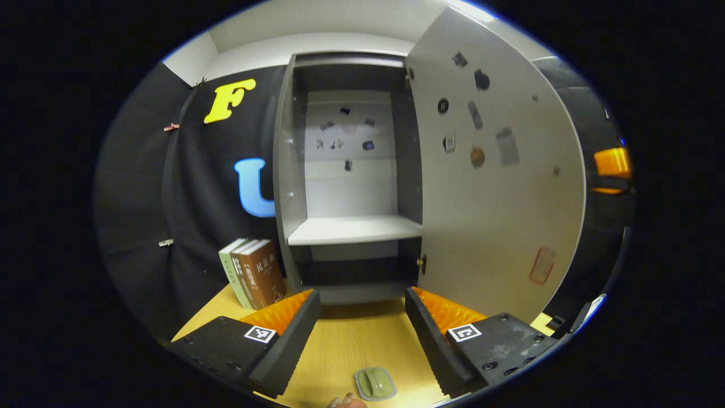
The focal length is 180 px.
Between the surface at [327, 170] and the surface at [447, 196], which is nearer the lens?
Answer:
The surface at [447, 196]
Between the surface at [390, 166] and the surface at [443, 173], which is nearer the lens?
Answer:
The surface at [443, 173]
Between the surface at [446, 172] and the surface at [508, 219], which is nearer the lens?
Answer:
The surface at [508, 219]
